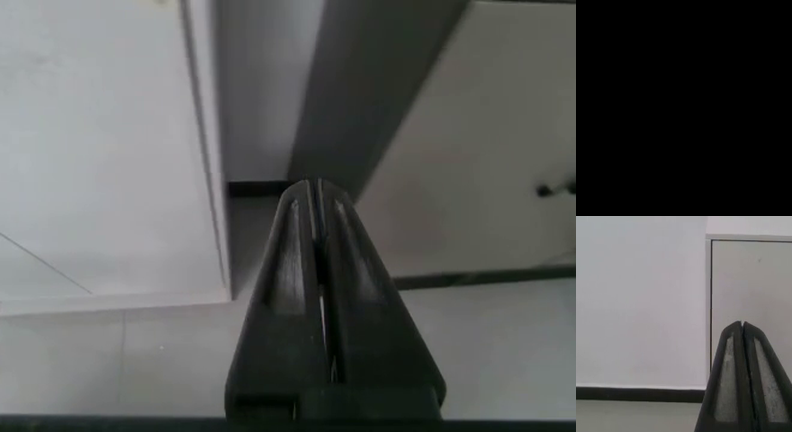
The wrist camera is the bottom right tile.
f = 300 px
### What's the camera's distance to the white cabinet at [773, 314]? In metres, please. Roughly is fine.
0.56 m

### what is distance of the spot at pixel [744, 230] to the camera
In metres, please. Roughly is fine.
0.48 m

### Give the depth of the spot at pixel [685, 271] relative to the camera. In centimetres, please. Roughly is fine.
83 cm

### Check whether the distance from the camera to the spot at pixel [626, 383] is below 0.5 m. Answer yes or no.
no

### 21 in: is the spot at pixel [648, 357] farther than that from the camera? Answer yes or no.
yes

